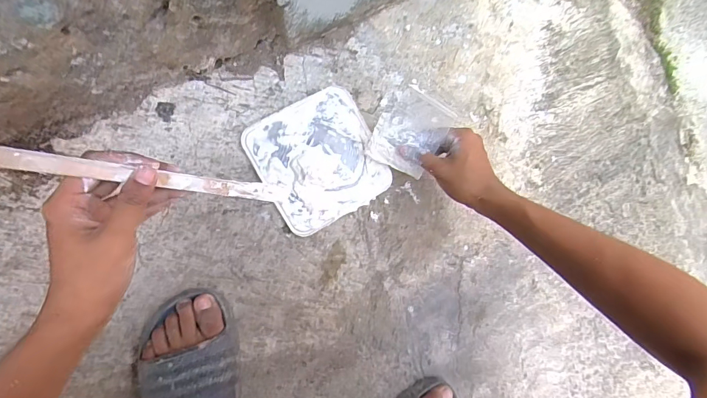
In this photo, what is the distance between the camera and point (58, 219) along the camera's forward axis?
28.5 centimetres

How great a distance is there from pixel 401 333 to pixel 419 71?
15.01 inches

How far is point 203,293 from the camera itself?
0.468m

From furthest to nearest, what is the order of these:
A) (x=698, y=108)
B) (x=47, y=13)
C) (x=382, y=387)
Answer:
(x=698, y=108), (x=382, y=387), (x=47, y=13)

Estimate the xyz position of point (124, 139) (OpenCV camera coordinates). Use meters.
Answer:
(-0.279, -0.073, 0.477)

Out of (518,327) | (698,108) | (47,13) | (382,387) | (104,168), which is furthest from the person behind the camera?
(698,108)

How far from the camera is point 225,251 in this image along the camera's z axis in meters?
0.502

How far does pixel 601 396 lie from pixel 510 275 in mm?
278

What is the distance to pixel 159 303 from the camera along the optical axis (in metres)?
0.477

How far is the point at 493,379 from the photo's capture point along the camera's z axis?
0.614m

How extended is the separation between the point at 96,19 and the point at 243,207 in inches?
9.73

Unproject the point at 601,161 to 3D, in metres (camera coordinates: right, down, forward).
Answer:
(0.438, -0.066, 0.693)

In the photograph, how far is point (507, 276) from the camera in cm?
62.7

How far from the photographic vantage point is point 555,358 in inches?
25.57

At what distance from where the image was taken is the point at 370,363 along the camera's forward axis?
554mm

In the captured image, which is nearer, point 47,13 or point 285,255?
point 47,13

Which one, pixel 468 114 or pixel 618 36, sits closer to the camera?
pixel 468 114

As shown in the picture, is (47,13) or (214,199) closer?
(47,13)

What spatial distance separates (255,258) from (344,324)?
0.151 metres

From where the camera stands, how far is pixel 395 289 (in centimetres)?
55.7

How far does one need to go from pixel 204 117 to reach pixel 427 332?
0.429 meters

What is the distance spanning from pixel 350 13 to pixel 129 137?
12.54 inches

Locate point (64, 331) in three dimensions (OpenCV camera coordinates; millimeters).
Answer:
(-204, 93, 276)
